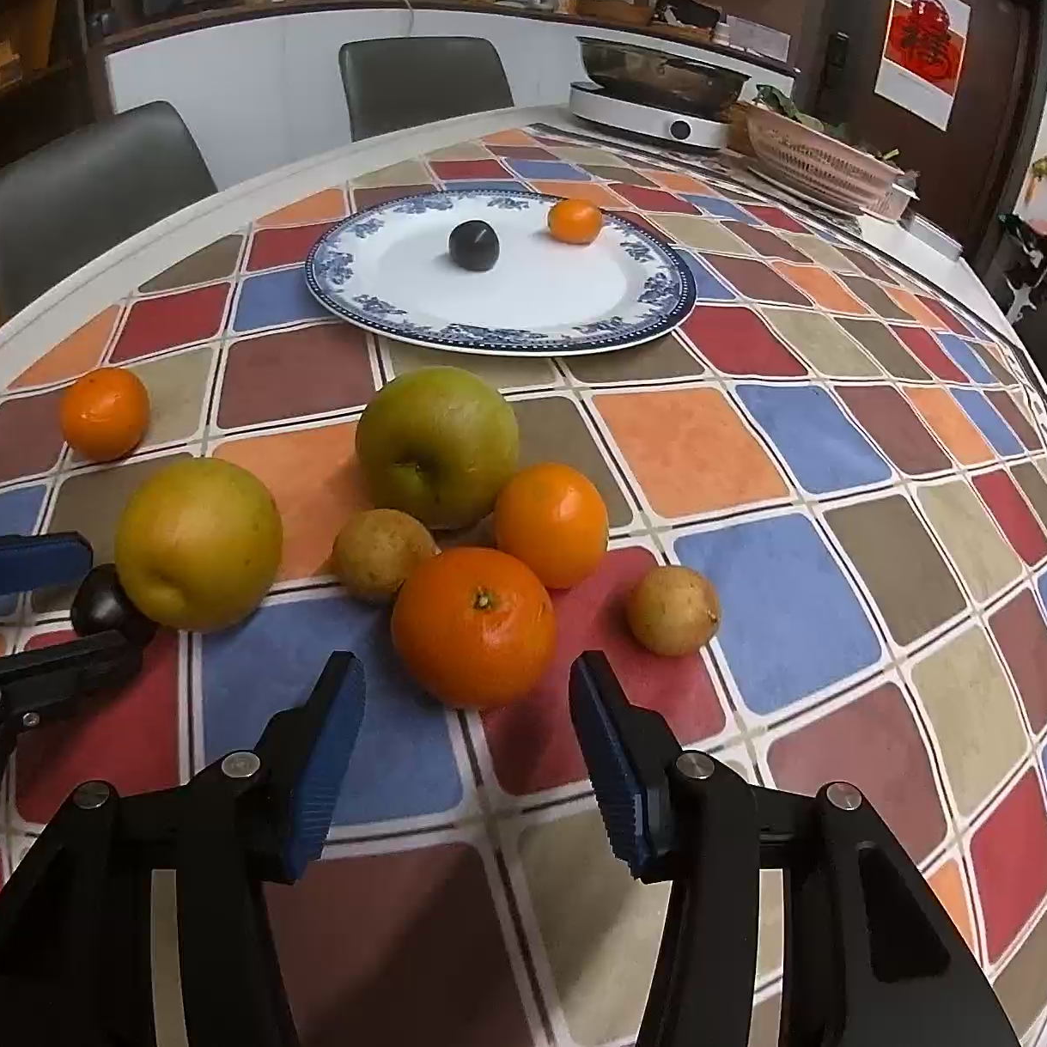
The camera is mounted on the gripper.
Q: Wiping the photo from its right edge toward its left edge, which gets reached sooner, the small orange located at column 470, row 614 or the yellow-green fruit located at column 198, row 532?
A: The small orange
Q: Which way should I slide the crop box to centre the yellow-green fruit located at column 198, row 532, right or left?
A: Left
